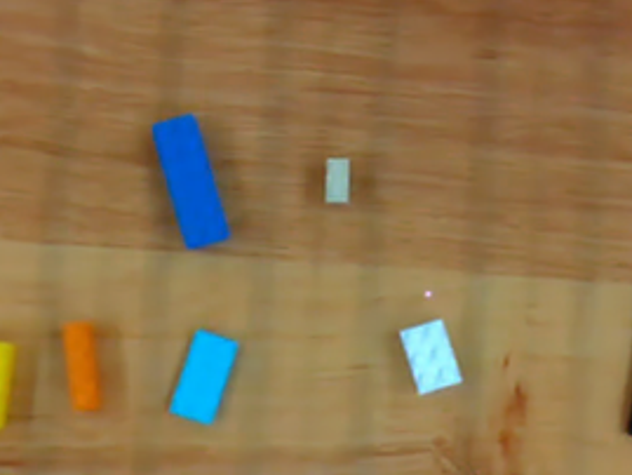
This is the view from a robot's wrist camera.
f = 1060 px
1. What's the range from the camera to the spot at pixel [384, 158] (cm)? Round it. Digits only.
40
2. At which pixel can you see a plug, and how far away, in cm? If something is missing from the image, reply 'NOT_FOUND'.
NOT_FOUND
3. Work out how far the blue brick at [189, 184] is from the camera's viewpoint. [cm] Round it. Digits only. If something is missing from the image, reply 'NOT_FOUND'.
39
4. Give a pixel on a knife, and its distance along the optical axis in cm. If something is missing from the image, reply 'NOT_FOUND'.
NOT_FOUND
